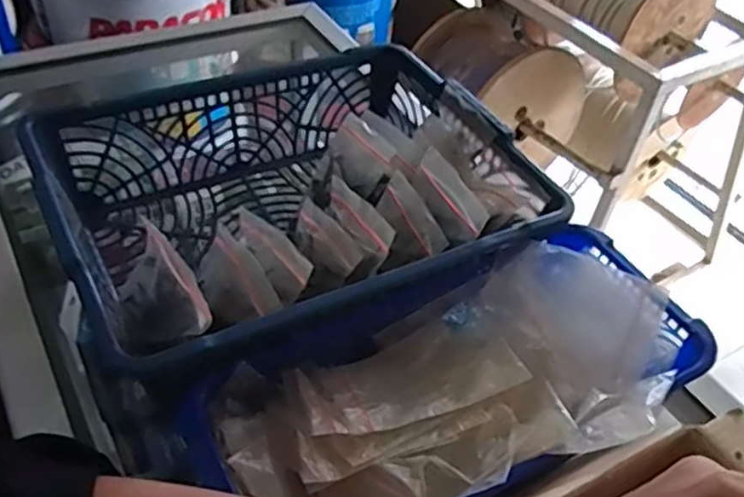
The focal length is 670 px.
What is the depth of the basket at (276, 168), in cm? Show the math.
Edges: (82, 324), (571, 202)
Real size ≈ 34.0 cm
Apparent size = sqrt((571 - 82)^2 + (324 - 202)^2) = 504 px
Depth = focal length * real size / apparent size = 670 * 34.0 / 504 = 45.2 cm
